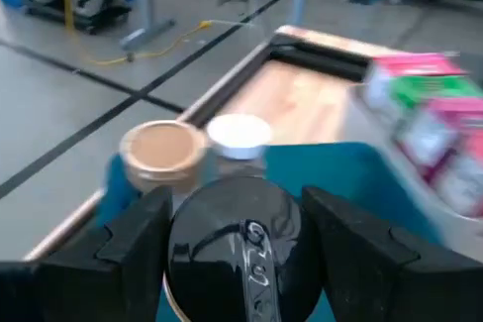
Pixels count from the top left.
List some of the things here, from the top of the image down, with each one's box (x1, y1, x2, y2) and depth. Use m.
pink box: [364, 54, 466, 109]; 0.323 m
jar with white lid: [207, 114, 272, 177]; 0.247 m
jar with tan lid: [120, 120, 206, 201]; 0.228 m
teal plastic bin: [100, 143, 439, 322]; 0.330 m

